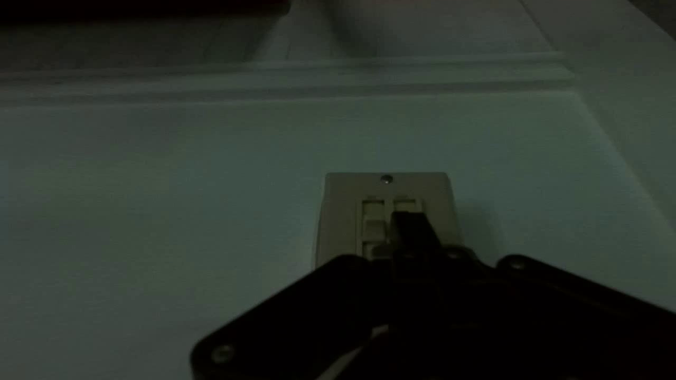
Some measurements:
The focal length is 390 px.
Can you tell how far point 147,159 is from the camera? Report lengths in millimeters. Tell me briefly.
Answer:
Point 147,159 lies at roughly 296 millimetres from the camera.
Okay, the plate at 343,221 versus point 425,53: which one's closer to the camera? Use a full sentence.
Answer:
Comparing the plate at 343,221 with point 425,53, the nearer to the camera is the plate at 343,221.
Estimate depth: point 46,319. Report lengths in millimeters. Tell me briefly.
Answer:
The depth at point 46,319 is 211 millimetres.
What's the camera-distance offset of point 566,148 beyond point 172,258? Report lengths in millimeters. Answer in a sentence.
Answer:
The depth of point 566,148 minus the depth of point 172,258 comes out to 44 millimetres.
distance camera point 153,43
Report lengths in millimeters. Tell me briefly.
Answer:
In camera coordinates, point 153,43 has a depth of 418 millimetres.
